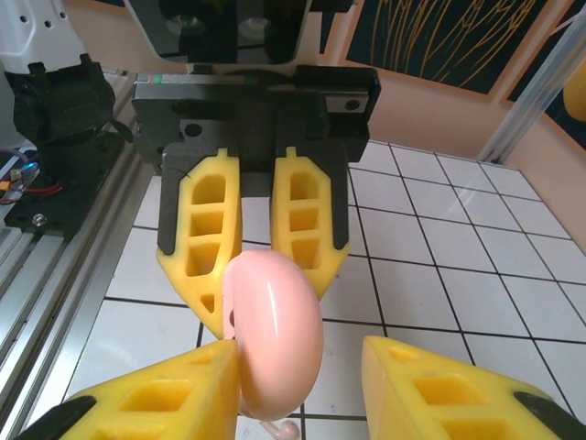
depth reading for pixel x=309, y=123: 13 centimeters
depth reading for pixel x=312, y=106: 14 centimeters
depth reading for pixel x=92, y=175: 44 centimeters
depth reading for pixel x=89, y=71: 36 centimeters
depth reading for pixel x=376, y=381: 8 centimeters
depth reading for pixel x=164, y=104: 13 centimeters
depth to pixel x=259, y=208: 50 centimeters
